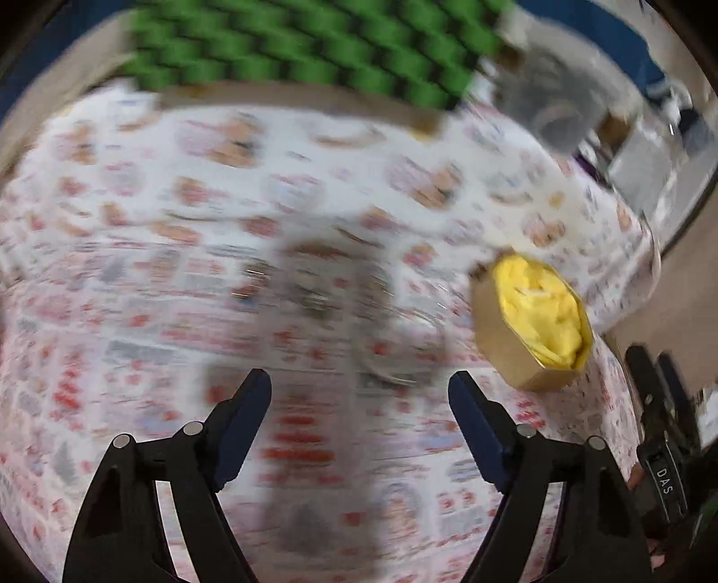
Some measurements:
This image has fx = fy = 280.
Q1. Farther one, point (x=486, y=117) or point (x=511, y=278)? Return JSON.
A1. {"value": "point (x=511, y=278)"}

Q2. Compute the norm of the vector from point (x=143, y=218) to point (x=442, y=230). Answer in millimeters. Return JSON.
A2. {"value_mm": 245}

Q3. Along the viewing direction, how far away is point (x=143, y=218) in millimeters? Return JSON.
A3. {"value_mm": 168}

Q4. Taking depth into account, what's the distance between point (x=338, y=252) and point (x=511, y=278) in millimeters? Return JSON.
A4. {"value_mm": 164}

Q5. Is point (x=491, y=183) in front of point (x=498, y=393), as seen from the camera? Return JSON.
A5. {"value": true}

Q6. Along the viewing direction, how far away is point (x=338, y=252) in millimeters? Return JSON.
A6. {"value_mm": 227}

